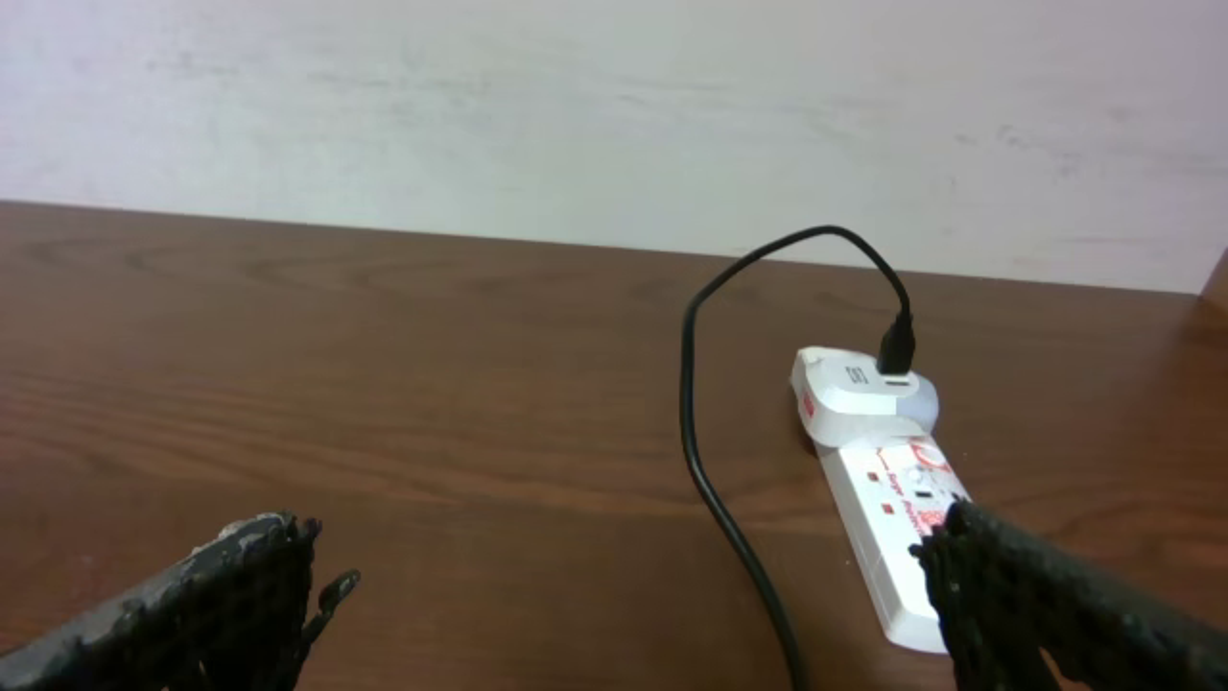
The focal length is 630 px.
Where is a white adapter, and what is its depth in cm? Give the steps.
Location: (868, 411)
Opposite edges: (841, 513), (951, 470)
Size in pixels = √((951 - 841)² + (513 - 470)²) = 118 px
Actual size ≈ 6.5 cm
Depth = focal length · actual size / size in pixels = 630 · 6.5 / 118 = 34.7 cm
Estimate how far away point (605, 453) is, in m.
0.363
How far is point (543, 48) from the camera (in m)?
0.537
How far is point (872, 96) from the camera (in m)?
0.548
